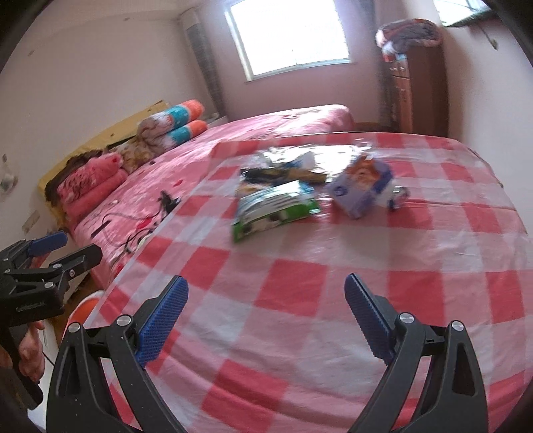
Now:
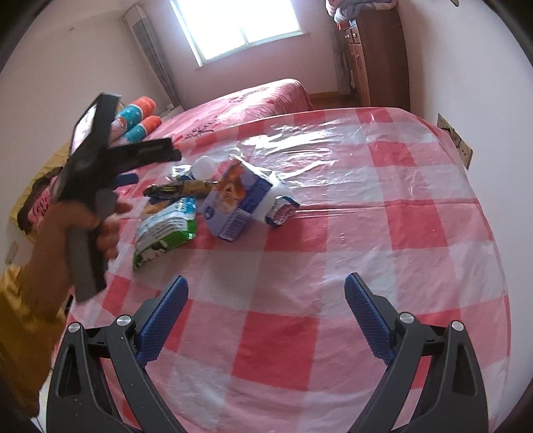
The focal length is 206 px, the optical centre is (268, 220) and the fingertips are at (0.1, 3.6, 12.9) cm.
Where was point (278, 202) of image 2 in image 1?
[398, 190]
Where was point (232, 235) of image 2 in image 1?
[361, 212]
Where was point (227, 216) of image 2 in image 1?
[362, 193]
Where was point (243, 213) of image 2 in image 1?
[372, 194]
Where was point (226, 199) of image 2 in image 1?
[360, 180]
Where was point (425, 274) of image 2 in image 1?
[494, 248]
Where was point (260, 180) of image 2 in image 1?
[390, 170]
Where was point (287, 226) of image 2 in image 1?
[402, 211]
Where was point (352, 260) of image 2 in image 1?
[451, 236]
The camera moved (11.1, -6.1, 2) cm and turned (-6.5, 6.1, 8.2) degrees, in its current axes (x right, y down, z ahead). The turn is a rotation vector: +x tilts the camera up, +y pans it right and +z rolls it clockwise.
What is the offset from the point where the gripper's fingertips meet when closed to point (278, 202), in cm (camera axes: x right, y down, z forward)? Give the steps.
Same point in image 1: (398, 190)
Lens distortion: too large to triangulate
Estimated depth ≈ 18.8 cm
Right of the camera = (x - centre x) × depth / focal length = (278 - 268) × 18.8 / 206 = 0.9 cm
Down from the camera = (y - centre y) × depth / focal length = (202 - 220) × 18.8 / 206 = -1.6 cm
From the fingertips = (right, down, depth) - fingertips = (0.9, -1.6, 18.8) - (0.1, 3.6, 12.9) = (0.8, -5.2, 5.9) cm
Between the fingers? no
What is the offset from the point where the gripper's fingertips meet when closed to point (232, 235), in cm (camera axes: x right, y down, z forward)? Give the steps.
Same point in image 1: (361, 212)
Lens distortion: too large to triangulate
Estimated depth ≈ 19.9 cm
Right of the camera = (x - centre x) × depth / focal length = (232 - 268) × 19.9 / 206 = -3.5 cm
Down from the camera = (y - centre y) × depth / focal length = (235 - 220) × 19.9 / 206 = 1.4 cm
From the fingertips = (right, down, depth) - fingertips = (-3.5, 1.4, 19.9) - (0.1, 3.6, 12.9) = (-3.6, -2.2, 7.0) cm
Between the fingers? no
